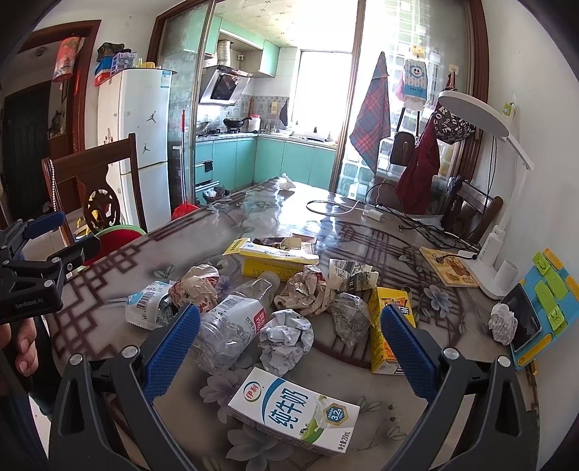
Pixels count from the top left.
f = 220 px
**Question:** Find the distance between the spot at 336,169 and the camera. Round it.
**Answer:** 125 cm.

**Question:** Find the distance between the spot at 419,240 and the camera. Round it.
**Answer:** 57 cm.

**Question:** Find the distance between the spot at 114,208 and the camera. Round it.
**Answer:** 66 cm.

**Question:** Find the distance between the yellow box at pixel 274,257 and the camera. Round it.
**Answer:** 32 cm.

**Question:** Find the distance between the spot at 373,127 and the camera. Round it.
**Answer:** 100 cm.

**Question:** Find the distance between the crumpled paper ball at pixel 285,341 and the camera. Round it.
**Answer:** 21 cm.

